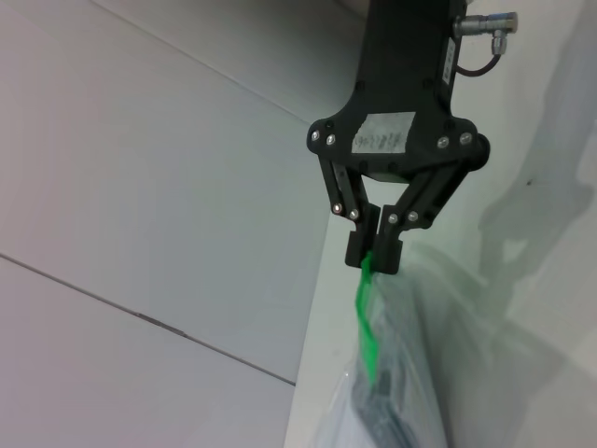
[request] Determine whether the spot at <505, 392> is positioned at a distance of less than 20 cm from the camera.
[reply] no
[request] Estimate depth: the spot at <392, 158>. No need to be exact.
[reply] 26 cm
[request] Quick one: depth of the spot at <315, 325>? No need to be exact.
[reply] 59 cm
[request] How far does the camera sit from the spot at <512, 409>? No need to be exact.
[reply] 30 cm
